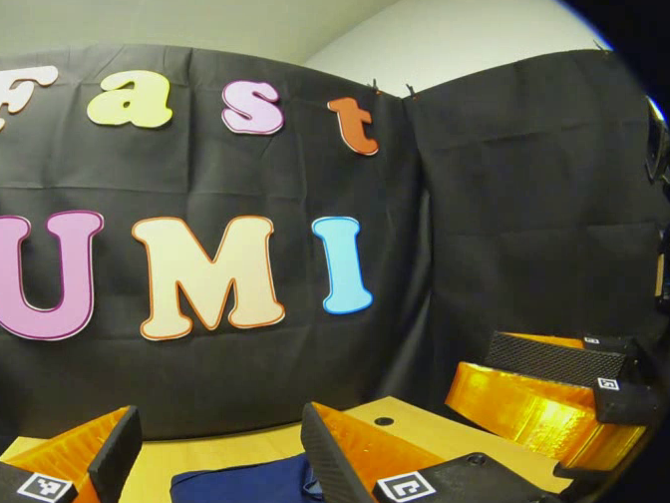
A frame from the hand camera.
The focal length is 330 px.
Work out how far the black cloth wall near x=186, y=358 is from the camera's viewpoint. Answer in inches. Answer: 23.2
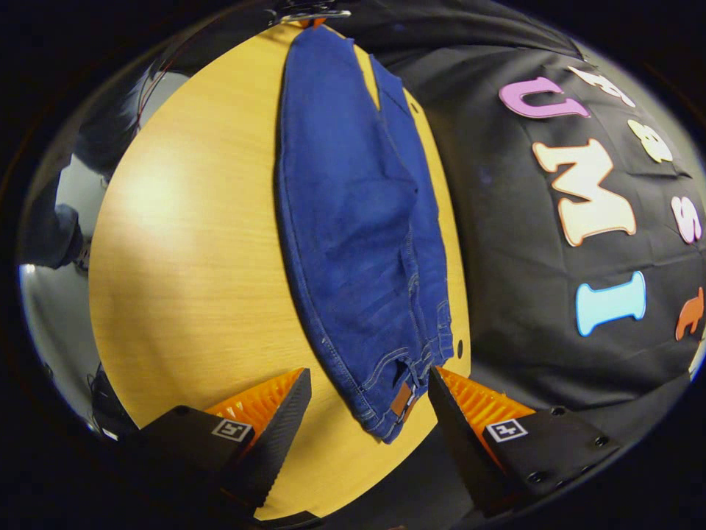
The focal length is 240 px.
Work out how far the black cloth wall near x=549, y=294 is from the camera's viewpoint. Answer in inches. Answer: 19.8
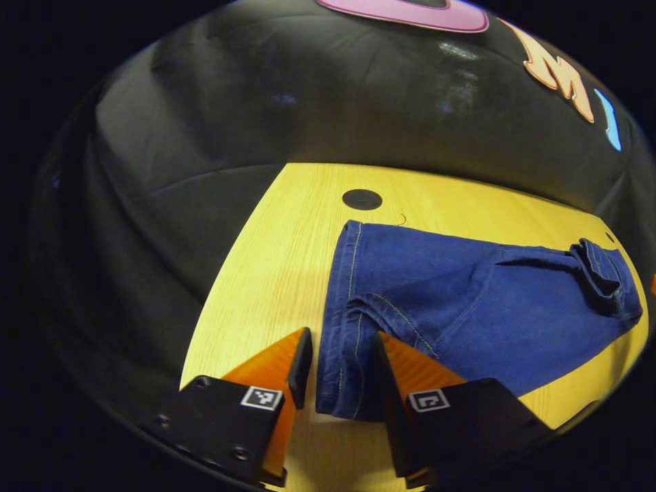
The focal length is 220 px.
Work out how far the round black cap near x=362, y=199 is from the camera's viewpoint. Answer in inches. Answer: 11.2
